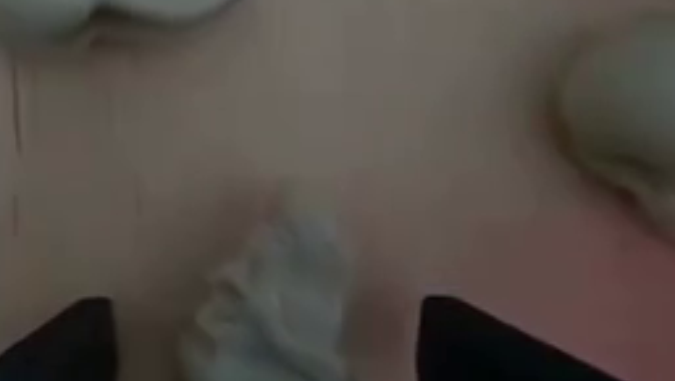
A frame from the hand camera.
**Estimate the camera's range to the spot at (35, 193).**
I'd estimate 103 millimeters.

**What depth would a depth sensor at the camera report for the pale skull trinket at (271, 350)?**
101 millimeters from the camera.

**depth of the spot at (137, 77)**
Approximately 105 millimeters.

